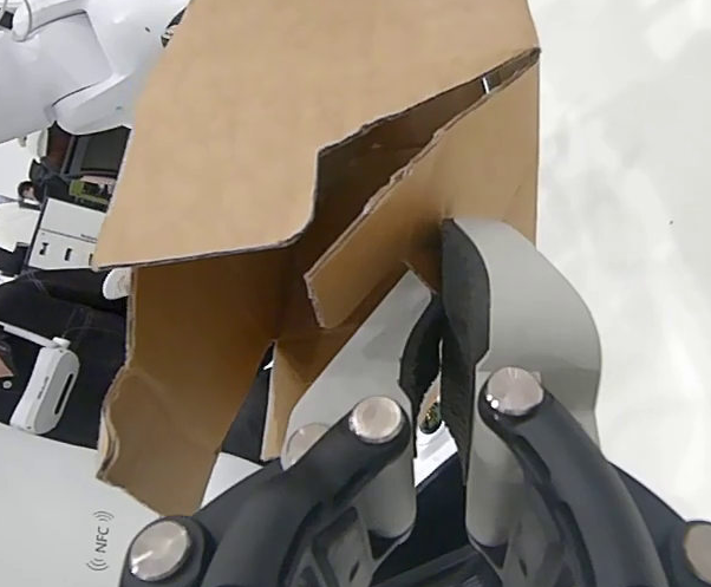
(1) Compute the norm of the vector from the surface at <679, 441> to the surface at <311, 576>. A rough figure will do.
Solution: The distance from the surface at <679, 441> to the surface at <311, 576> is 24 cm.
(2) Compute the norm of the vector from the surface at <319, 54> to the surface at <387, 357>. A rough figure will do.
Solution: The distance from the surface at <319, 54> to the surface at <387, 357> is 8 cm.
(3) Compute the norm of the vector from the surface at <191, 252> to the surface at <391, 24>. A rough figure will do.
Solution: The distance from the surface at <191, 252> to the surface at <391, 24> is 7 cm.
